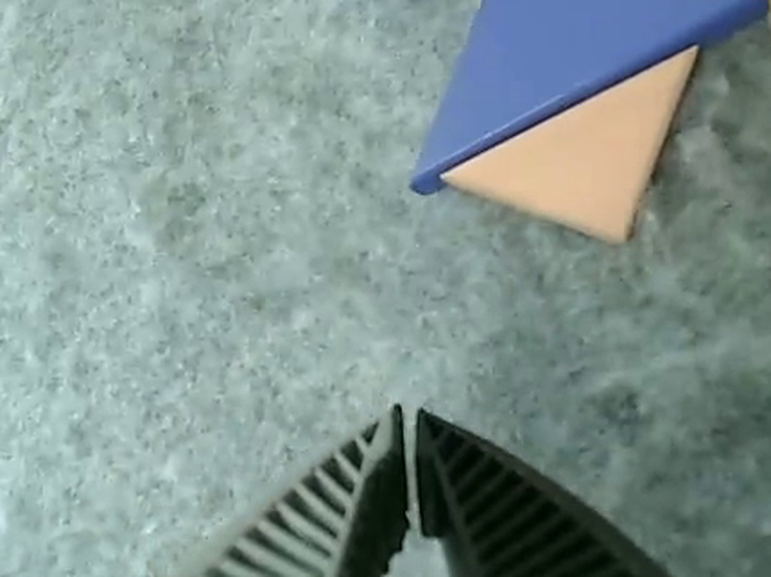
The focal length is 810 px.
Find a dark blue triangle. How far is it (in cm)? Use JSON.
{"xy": [571, 51], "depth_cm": 13.7}
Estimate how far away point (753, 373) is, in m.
0.130
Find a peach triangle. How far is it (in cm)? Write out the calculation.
Position in the image: (580, 156)
Edge pixels: (569, 110), (630, 231)
Apparent span = √((630 − 569)² + (231 − 110)²) = 136 px
Physical span ≈ 2.3 cm
Depth = focal length × physical span / apparent span = 810 × 2.3 / 136 = 13.7 cm
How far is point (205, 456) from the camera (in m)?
0.170
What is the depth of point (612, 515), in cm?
13.7
